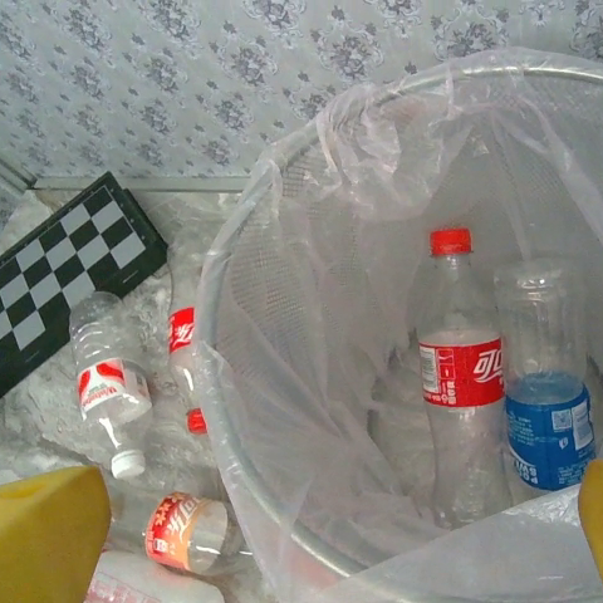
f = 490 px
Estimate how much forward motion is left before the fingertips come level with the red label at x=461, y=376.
Around 0.230 metres to go.

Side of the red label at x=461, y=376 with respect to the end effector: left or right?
From what I can see, right.

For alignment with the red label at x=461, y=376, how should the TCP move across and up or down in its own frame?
You'd move 0.089 metres right and 0.129 metres down.

